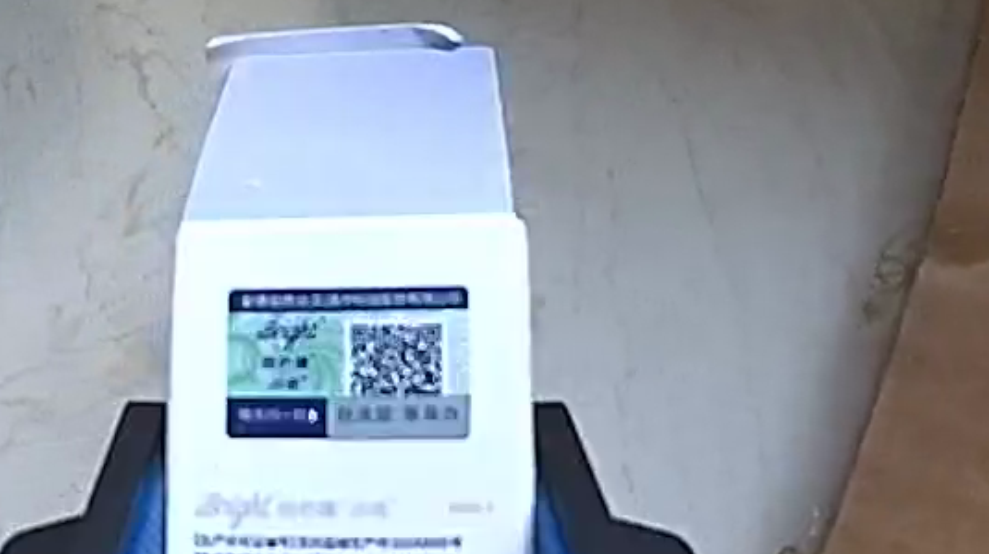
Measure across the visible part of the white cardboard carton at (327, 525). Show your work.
Real size ≈ 3.3 cm
Endpoints: (164, 523), (534, 528)
Size in pixels = √((534 − 164)² + (528 − 523)²) = 370 px
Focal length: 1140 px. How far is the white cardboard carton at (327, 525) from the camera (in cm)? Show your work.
Distance = focal length × real size / size in pixels = 1140 × 3.3 / 370 = 10.2 cm
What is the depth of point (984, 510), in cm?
11.9
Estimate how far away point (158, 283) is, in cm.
18.0
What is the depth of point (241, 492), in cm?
9.8
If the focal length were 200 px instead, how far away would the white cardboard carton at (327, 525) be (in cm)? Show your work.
Distance = focal length × real size / size in pixels = 200 × 3.3 / 370 = 1.8 cm
